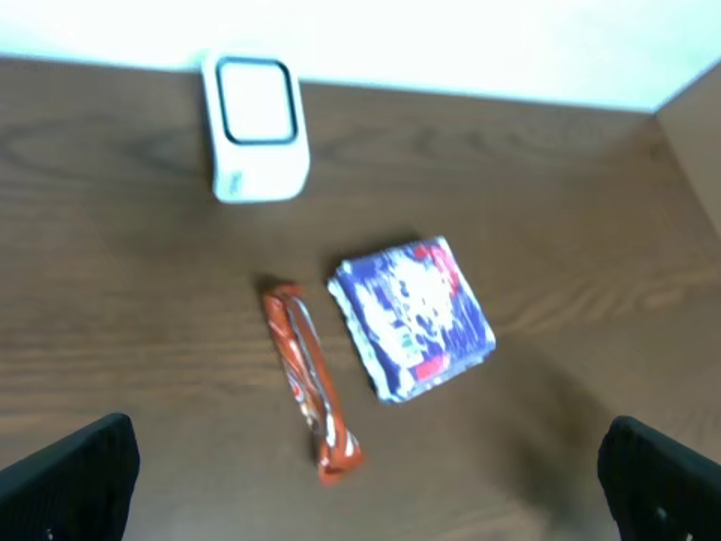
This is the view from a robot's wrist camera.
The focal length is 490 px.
Input: Is the surface at (x=648, y=21) in front of the surface at (x=131, y=215), as seen from the camera? True or false?
Output: false
Input: Which is the more faraway one, the surface at (x=292, y=457) or the surface at (x=576, y=501)?
Output: the surface at (x=576, y=501)
Input: What distance is the surface at (x=544, y=505) from the camera at?
Output: 48.4 cm
Input: Estimate how far from the lens the surface at (x=66, y=116) is.
Output: 45.3 cm
